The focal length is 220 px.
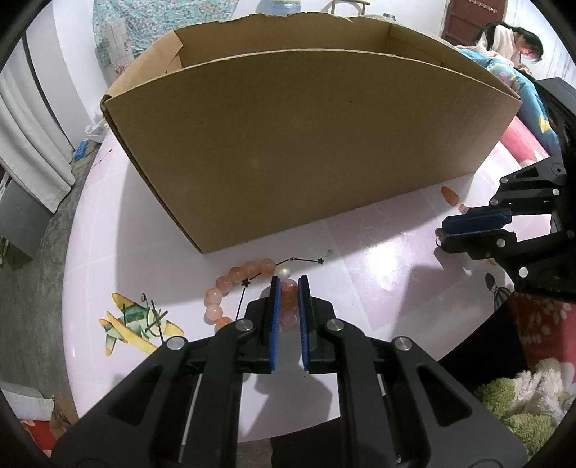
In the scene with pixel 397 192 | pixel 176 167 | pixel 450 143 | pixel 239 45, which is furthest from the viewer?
pixel 239 45

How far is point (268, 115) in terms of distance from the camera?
66 millimetres

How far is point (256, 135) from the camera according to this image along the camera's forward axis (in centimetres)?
7.3

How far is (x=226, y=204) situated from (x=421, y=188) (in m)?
0.162

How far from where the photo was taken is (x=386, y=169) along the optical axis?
12.0cm

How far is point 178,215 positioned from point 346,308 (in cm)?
10.5

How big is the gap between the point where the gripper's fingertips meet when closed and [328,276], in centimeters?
2.4

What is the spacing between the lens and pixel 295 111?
0.068 metres

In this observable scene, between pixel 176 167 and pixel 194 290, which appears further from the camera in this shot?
pixel 194 290

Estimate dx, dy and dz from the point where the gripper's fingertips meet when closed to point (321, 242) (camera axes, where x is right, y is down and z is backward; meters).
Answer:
(0.021, -0.026, -0.012)

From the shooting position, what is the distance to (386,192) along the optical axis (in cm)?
14.9

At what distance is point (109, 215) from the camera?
0.150 m

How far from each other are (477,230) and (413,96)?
0.111 meters

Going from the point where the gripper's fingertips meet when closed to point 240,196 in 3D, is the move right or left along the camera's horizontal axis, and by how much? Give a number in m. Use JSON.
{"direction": "left", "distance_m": 0.022}

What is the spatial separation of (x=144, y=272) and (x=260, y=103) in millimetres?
133

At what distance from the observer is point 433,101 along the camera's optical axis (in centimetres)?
7.6

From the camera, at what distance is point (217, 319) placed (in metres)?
0.116

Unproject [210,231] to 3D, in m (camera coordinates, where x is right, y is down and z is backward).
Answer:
(-0.044, 0.001, -0.117)

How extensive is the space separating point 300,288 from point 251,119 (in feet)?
0.251

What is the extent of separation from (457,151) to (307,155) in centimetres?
13.0

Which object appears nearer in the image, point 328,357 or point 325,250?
point 328,357

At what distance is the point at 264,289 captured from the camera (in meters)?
0.128

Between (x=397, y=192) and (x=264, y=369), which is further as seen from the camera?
(x=397, y=192)

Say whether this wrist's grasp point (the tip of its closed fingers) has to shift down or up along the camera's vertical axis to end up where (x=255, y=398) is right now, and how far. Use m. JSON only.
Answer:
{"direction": "down", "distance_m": 0.059}

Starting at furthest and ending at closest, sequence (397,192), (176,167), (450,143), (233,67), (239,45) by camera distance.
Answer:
(239,45) > (397,192) > (450,143) > (176,167) > (233,67)

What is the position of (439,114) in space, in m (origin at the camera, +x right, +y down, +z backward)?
(0.079, -0.061, -0.086)

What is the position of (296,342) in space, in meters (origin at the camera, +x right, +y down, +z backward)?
(0.004, 0.063, -0.112)
